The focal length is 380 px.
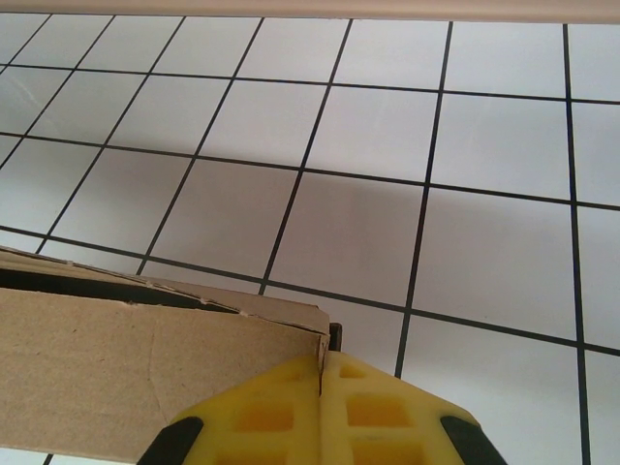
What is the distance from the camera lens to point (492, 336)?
23.2 centimetres

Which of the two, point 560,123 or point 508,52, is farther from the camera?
point 508,52

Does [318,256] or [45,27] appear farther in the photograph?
[45,27]

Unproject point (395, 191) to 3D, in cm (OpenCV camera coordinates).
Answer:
(6.5, -3.4, 29.1)

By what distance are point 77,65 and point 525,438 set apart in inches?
21.41

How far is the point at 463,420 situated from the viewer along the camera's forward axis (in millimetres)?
62

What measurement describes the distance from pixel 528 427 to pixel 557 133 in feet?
0.711

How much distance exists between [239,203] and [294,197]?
0.044 m

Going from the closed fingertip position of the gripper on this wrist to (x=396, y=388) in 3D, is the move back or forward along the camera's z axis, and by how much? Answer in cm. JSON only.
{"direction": "back", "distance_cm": 2.0}

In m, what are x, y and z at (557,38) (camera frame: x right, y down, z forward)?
(0.223, -0.179, 0.341)

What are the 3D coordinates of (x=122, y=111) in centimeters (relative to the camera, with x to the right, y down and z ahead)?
(-18.9, -12.6, 38.4)

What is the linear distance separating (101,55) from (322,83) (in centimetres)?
27.1

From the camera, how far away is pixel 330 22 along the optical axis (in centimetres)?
40.0

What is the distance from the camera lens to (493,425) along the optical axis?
210mm

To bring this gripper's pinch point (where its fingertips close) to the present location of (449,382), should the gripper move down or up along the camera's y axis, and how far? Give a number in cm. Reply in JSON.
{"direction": "down", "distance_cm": 5.1}

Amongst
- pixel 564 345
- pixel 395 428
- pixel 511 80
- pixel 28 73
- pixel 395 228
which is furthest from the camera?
pixel 28 73

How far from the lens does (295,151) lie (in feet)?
1.063

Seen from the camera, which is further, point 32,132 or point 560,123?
point 32,132

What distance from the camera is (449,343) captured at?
0.234m

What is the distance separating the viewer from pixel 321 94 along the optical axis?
1.155ft

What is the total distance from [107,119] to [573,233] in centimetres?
41.7

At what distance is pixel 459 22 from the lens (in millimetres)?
370

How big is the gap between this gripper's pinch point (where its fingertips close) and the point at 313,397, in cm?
2.4

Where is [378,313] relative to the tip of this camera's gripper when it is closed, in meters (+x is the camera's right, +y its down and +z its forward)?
(0.043, 0.016, 0.156)

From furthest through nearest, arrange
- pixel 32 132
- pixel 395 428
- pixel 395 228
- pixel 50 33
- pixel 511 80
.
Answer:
pixel 50 33
pixel 32 132
pixel 511 80
pixel 395 228
pixel 395 428

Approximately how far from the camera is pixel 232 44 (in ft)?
1.341

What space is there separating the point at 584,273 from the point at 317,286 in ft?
0.563
